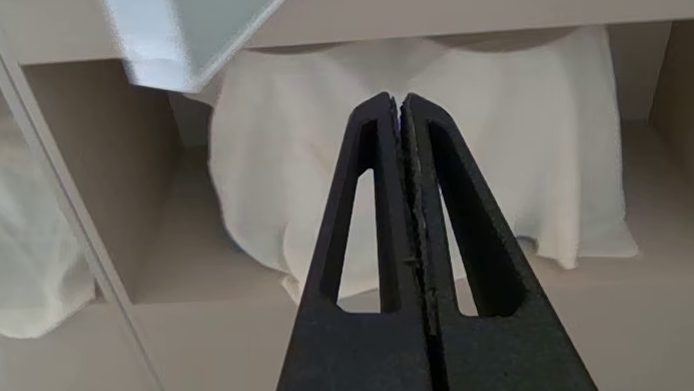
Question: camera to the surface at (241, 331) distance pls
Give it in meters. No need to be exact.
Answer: 0.93 m

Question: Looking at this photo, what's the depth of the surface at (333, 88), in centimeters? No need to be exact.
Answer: 76 cm

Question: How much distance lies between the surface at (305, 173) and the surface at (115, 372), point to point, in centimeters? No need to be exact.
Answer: 46 cm

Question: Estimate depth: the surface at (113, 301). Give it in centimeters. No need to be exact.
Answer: 89 cm

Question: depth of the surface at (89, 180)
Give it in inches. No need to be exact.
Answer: 31 in

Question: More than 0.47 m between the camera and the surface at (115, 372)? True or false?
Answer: true

